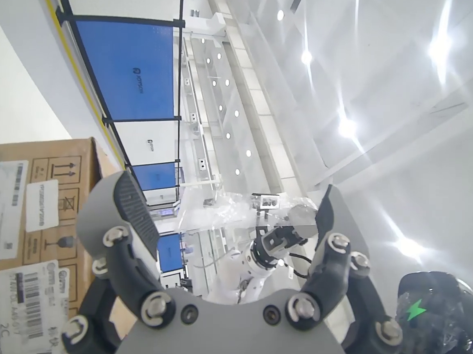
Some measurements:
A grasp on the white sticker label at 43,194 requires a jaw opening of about 0.032 m.
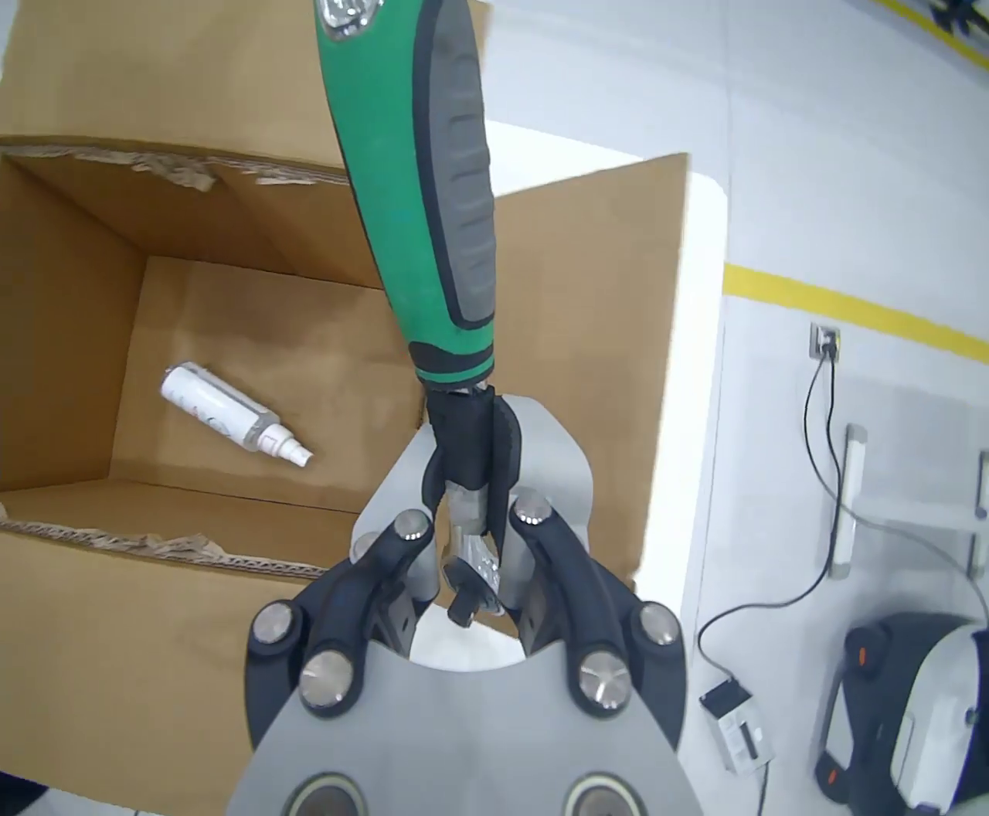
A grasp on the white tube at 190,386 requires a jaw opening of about 0.038 m.
